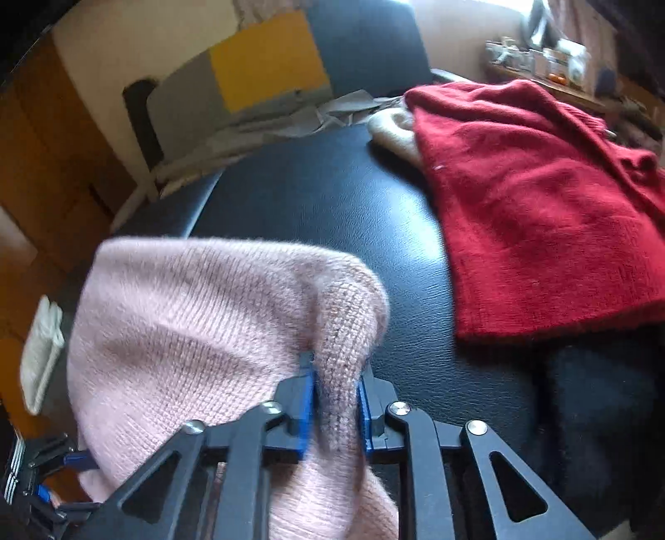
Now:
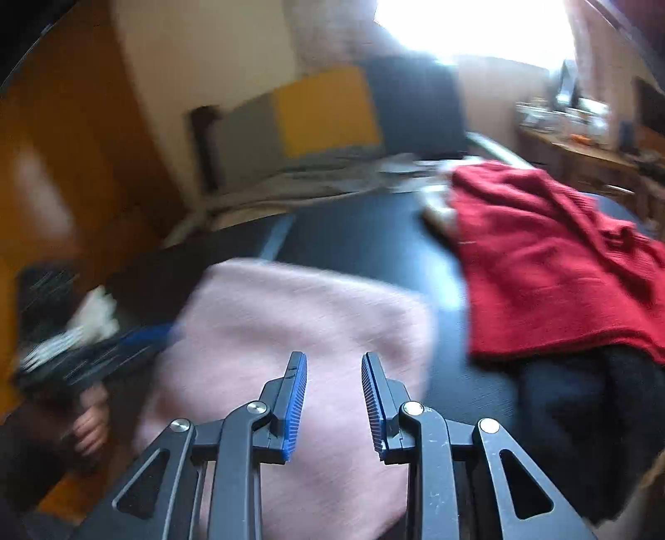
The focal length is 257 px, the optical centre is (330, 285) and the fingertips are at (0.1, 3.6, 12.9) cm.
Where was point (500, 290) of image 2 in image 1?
[494, 232]
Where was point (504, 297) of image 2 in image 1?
[502, 242]
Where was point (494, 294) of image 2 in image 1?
[486, 237]
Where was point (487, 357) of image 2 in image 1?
[489, 337]
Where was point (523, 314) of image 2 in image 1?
[536, 267]
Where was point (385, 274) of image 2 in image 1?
[334, 220]
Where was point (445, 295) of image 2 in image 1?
[414, 242]
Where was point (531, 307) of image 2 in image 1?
[543, 255]
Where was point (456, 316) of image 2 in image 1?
[432, 272]
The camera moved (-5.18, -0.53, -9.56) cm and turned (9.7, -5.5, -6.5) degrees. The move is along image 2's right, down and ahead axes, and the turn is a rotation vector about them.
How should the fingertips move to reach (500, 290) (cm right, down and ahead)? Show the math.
Match in image 1: (494, 232)
Lens distortion: too large to triangulate
Estimated depth: about 26.0 cm
Right of the camera: about 20.4 cm
Down from the camera: about 0.7 cm
From the fingertips = (right, down, depth) - fingertips = (20.4, 0.7, 26.0) - (0.1, 3.6, 12.9) = (20.3, -2.9, 13.1) cm
Would the fingertips close on that exact spot? no
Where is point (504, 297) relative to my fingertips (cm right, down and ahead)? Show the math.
Match in image 1: (502, 242)
Lens distortion: too large to triangulate
Estimated depth: about 25.2 cm
Right of the camera: about 20.5 cm
Down from the camera: about 1.5 cm
From the fingertips = (right, down, depth) - fingertips = (20.5, 1.5, 25.2) - (0.1, 3.6, 12.9) = (20.4, -2.1, 12.3) cm
Would the fingertips close on that exact spot? no
